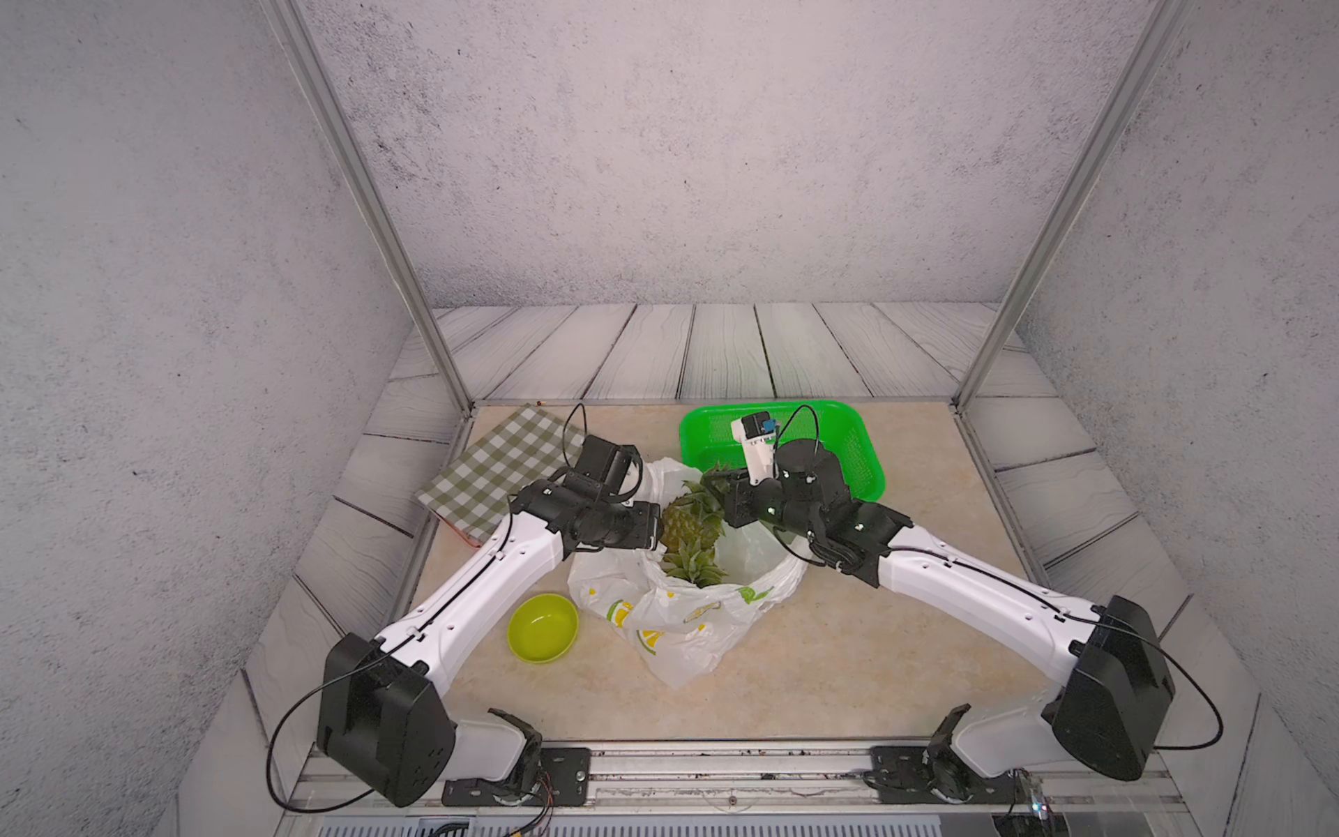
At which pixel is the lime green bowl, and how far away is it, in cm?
(543, 629), 86.3 cm
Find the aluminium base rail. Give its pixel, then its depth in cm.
(902, 773), 74.5 cm
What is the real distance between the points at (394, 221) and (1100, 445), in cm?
126.9
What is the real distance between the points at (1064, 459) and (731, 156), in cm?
79.5
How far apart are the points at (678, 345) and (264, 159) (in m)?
0.733
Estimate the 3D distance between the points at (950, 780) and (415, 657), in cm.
63.7
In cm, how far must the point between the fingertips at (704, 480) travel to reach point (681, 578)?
14.3
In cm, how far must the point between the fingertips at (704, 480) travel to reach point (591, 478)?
20.2
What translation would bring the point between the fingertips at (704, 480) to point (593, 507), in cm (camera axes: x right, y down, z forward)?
-13.2, 1.7, -17.6
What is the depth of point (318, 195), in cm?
79.0
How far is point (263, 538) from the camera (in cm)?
67.6
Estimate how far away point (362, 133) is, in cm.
82.9
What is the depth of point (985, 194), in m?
0.911
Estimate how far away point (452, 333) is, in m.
1.132
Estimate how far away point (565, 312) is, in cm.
109.7
